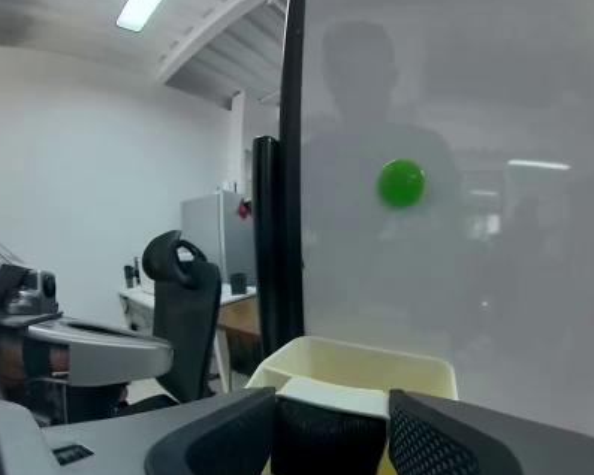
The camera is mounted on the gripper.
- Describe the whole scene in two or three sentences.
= The view looks past dark gripper fingers toward a pale yellow container in front of a glossy whiteboard with a round green object on it. To the left is an office area with a black high-backed chair, a desk and a grey cabinet against a white wall. Part of a robotic device is visible at the left edge, and a ceiling light glows above.
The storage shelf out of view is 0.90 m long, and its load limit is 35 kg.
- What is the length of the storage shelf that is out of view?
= 0.90 m
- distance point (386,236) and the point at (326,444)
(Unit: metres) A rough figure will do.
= 0.12
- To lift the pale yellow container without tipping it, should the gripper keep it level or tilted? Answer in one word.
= Level
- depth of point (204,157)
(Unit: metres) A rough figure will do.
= 2.62
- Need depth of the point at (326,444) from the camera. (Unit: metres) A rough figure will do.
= 0.07
